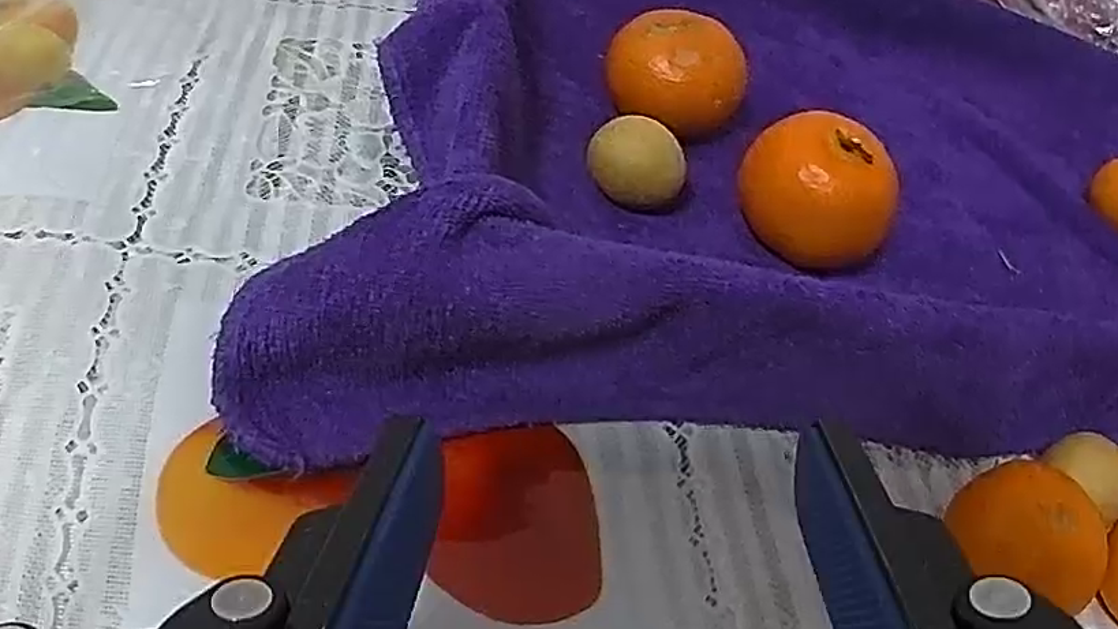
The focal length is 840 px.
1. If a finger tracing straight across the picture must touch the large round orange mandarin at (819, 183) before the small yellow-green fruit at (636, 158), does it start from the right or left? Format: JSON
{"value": "right"}
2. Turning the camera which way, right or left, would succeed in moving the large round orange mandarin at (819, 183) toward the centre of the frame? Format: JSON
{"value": "right"}
